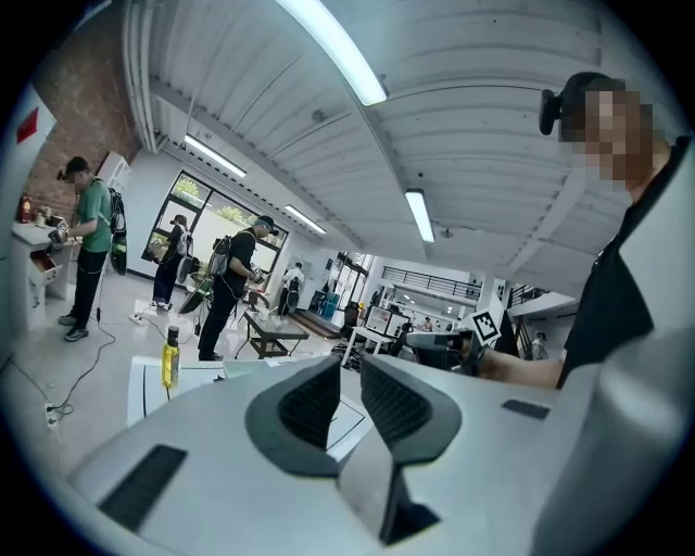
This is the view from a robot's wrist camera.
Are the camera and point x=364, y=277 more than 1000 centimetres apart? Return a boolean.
False
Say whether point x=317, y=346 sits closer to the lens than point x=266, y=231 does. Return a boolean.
False
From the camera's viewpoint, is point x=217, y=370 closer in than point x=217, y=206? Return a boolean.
True
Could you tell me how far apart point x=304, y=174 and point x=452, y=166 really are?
220 centimetres.
